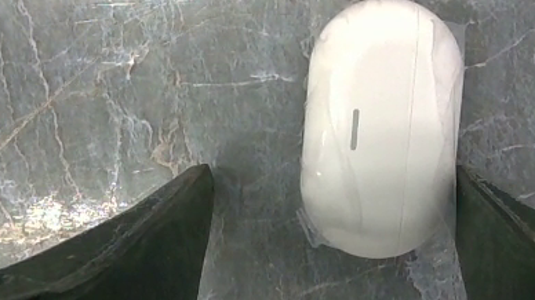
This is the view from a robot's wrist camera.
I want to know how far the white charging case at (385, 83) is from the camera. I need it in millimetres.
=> Roughly 132mm
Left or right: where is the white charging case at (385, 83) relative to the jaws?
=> Right
